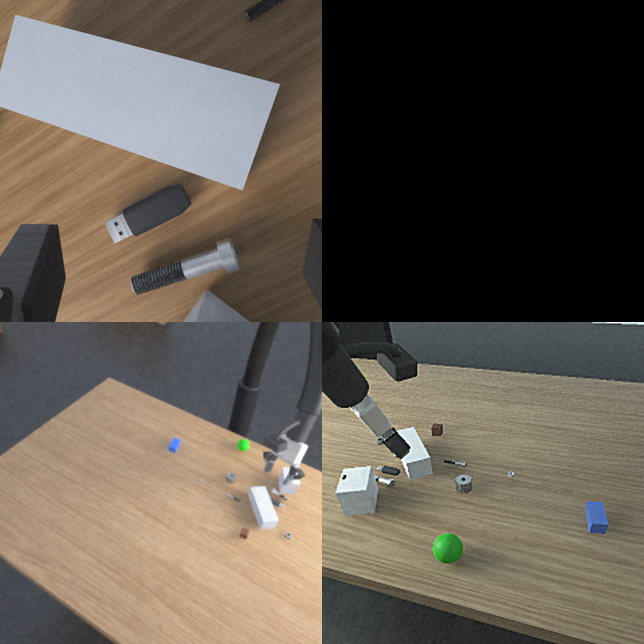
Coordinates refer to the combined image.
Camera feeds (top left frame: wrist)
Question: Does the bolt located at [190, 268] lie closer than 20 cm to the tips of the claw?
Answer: yes

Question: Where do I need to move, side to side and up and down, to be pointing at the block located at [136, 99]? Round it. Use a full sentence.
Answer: Aiming the tool tip at the block located at [136, 99] without moving forward requires 1 cm left and 2 cm up.

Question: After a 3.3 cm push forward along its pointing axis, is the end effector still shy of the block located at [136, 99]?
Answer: yes

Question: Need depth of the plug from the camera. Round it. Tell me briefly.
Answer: The camera is separated from the plug by 19 cm.

